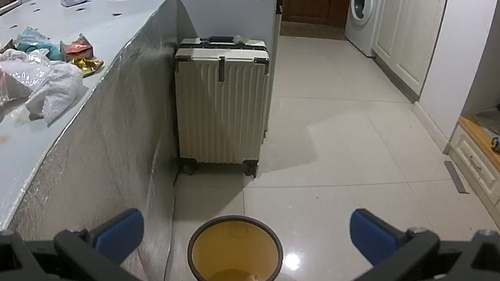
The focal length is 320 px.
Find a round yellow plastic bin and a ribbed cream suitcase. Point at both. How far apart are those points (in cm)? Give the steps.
Round yellow plastic bin: pixel (234, 254), depth ≈ 96.4 cm
Ribbed cream suitcase: pixel (222, 74), depth ≈ 113.2 cm
Offset across the image ≈ 59.8 cm
Depth offset = 113.2 − 96.4 = 16.8 cm
Distance = √(offset across the image² + depth offset²) = √(59.8² + 16.8²) = 62.1 cm
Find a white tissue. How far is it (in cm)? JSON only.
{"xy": [60, 88], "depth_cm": 38.3}
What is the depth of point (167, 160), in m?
1.125
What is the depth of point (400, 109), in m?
1.998
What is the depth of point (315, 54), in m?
2.698
